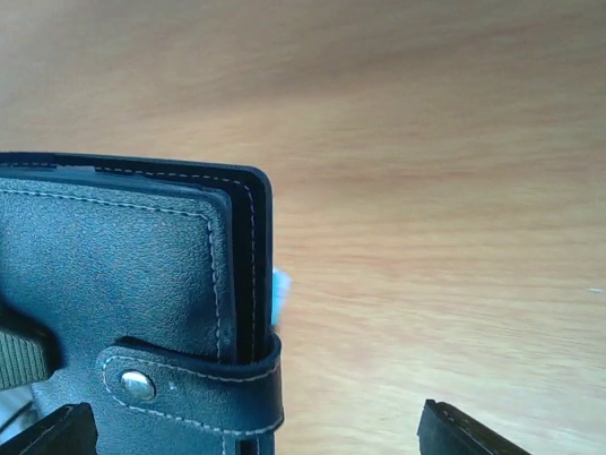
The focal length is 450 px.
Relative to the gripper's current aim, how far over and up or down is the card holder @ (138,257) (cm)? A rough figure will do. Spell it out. Three centimetres to the left, three centimetres up
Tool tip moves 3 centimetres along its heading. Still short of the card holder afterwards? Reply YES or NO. NO
